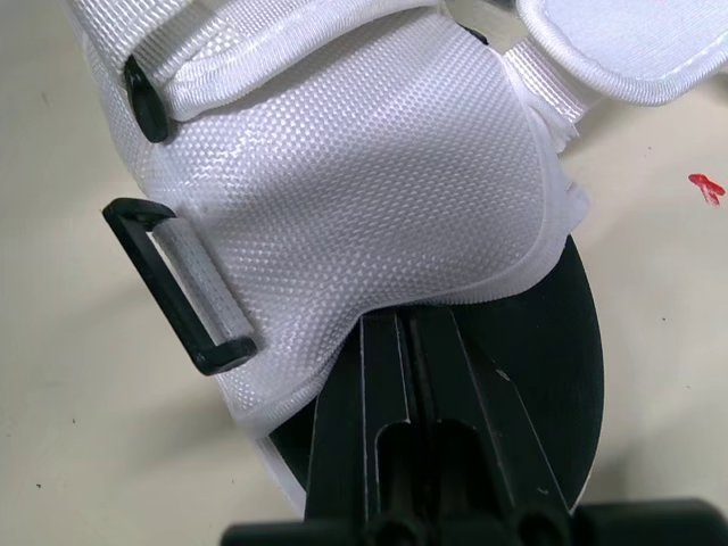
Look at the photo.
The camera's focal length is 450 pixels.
(1) How far does the camera sit from pixel column 139, row 209? Tell me briefly.
Solution: 7.2cm.
(2) From where this photo was taken, how far away is pixel column 297, row 281? Tell me briefly.
Solution: It's 7.9cm away.
(3) What's the camera's distance to pixel column 393, row 425? Tell me briefly.
Solution: Maybe 5.9cm.
(4) What depth does the camera see pixel column 660, row 282 at? Tell me briefly.
Solution: Somewhere near 13.0cm.
(5) Calculate the distance from pixel column 505, row 133 to pixel column 297, row 281. Tell me briefly.
Solution: Roughly 5.0cm in a straight line.
